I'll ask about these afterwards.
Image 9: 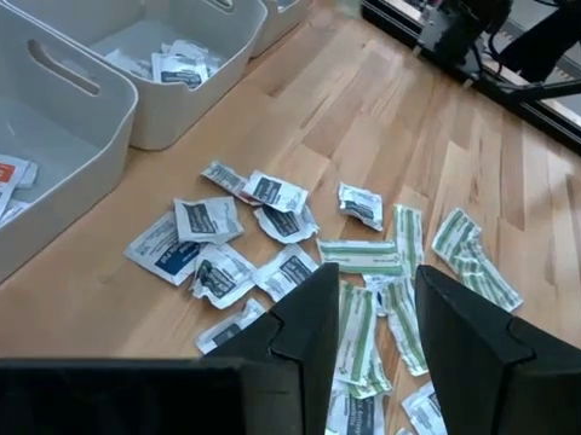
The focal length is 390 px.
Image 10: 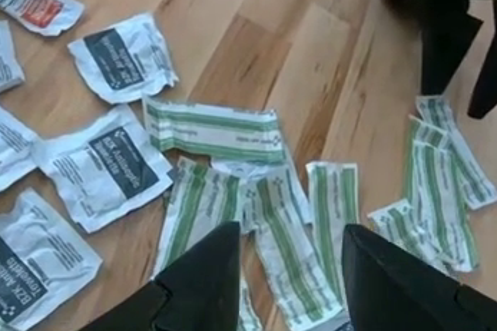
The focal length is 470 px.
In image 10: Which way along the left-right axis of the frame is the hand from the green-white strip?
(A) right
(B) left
(B)
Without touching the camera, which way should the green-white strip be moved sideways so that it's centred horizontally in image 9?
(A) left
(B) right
(A)
